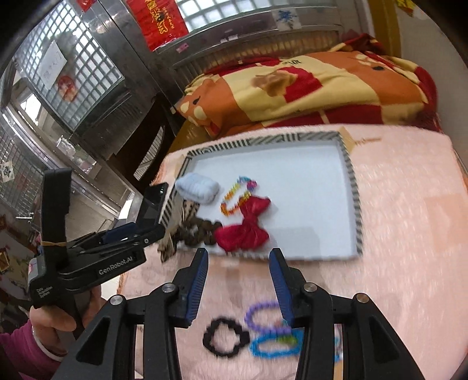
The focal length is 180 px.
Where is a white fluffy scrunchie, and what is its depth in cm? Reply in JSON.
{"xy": [199, 187], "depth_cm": 32.6}
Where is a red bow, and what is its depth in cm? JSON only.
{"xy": [244, 226], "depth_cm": 26.6}
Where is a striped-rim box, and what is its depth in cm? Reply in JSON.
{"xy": [355, 202], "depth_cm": 21.2}
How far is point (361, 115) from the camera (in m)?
0.267
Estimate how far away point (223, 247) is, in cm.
25.3
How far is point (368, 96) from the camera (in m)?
0.222
